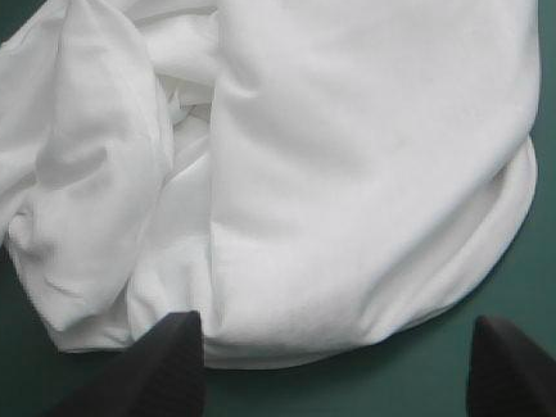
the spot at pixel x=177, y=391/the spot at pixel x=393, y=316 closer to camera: spot at pixel x=177, y=391
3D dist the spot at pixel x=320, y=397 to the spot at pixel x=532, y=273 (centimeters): 9
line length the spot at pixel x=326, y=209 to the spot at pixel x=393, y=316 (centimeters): 4
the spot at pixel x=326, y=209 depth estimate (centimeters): 23
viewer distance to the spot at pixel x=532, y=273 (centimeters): 23
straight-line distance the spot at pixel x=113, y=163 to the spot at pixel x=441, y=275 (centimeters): 12
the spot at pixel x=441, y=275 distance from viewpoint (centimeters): 23
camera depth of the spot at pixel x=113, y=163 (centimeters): 22
